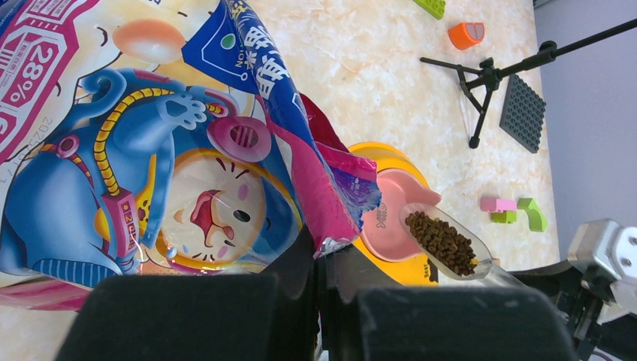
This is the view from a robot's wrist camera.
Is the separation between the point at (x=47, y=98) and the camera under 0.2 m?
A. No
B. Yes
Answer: B
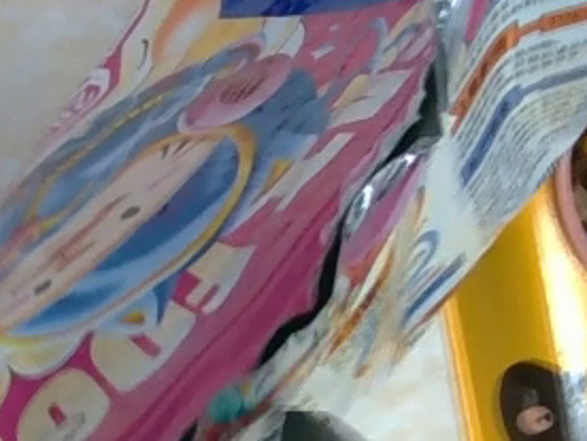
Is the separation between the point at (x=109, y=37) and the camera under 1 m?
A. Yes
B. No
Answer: A
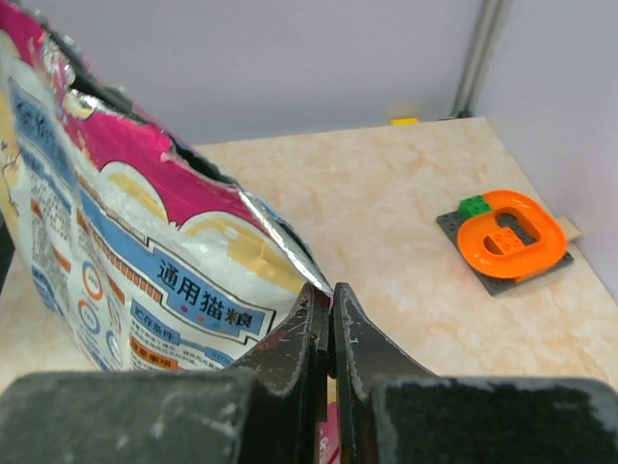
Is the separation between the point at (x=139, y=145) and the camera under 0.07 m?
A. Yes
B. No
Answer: B
